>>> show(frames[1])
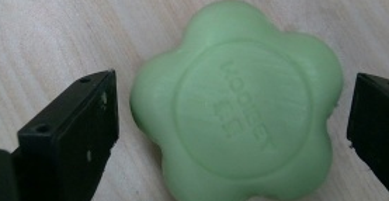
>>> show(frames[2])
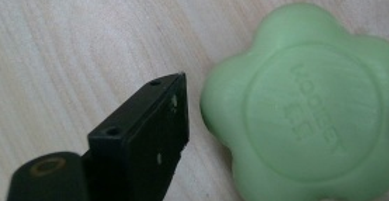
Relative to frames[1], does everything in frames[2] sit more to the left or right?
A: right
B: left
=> A: right
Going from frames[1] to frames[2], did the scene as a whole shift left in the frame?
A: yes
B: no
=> B: no
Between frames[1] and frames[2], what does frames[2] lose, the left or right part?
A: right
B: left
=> A: right
